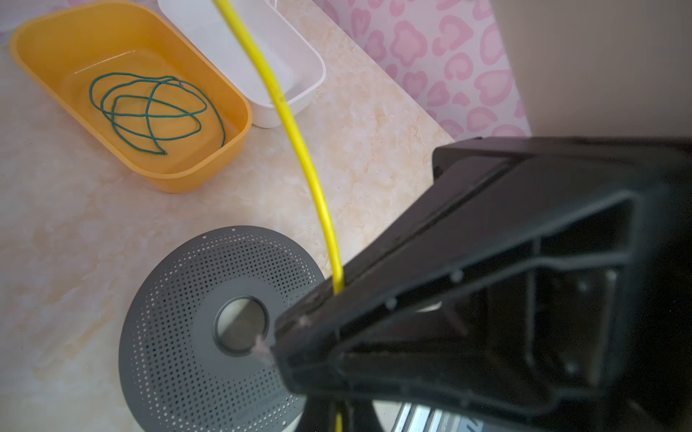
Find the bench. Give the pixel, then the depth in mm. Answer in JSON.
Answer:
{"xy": [75, 224], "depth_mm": 282}

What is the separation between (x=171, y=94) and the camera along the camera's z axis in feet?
1.201

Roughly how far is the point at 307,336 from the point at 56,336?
34.9 centimetres

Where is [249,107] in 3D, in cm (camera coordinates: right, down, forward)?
(-12.0, -14.0, 33.5)

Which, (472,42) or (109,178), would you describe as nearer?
(109,178)

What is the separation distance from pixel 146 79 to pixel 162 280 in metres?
0.284

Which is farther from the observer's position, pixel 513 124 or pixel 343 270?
pixel 513 124

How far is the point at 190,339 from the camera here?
0.229 meters

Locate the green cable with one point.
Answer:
[150, 112]

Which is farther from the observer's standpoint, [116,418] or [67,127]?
[67,127]

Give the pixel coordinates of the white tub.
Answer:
(314, 85)

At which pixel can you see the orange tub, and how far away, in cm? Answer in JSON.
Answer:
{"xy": [195, 179], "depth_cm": 30.4}

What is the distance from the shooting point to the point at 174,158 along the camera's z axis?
340 millimetres

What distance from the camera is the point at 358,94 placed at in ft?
1.696

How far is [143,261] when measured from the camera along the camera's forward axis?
11.50 inches

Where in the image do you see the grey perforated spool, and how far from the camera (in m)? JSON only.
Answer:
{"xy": [168, 318], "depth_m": 0.229}

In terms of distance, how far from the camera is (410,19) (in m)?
0.534

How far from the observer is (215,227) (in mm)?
332

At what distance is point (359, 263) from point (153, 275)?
253mm

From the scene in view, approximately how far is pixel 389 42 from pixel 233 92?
43.4cm

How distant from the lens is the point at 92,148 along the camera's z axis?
1.026ft

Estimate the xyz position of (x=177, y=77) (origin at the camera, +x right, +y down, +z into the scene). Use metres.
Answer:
(-0.248, -0.202, 0.378)
